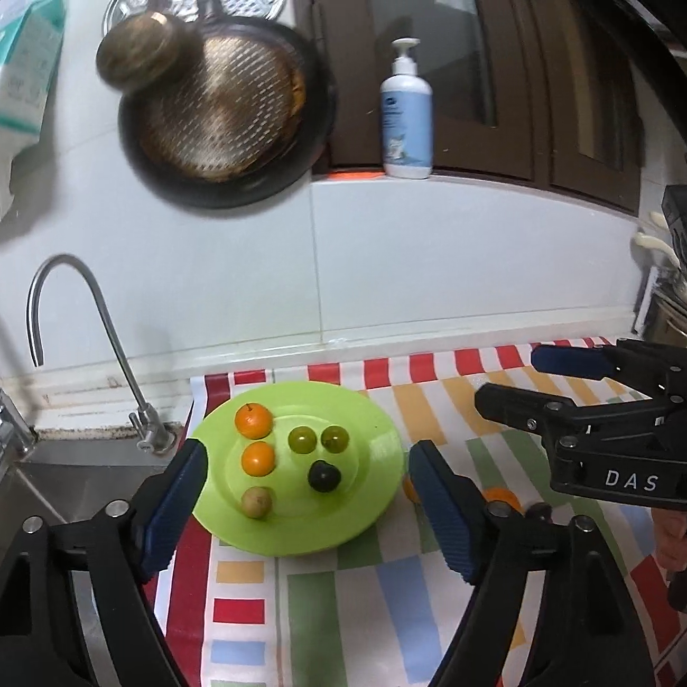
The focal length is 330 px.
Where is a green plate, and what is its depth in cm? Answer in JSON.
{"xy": [307, 521], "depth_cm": 25.2}
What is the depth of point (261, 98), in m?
0.22
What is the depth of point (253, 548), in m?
0.22
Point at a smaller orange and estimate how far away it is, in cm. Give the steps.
Location: (257, 458)
Opposite edges: (241, 459), (275, 459)
Apparent size = 275 - 241 = 34 px
True size ~ 3.2 cm
Depth = focal length * true size / apparent size = 330 * 3.2 / 34 = 31.1 cm
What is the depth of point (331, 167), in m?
0.36
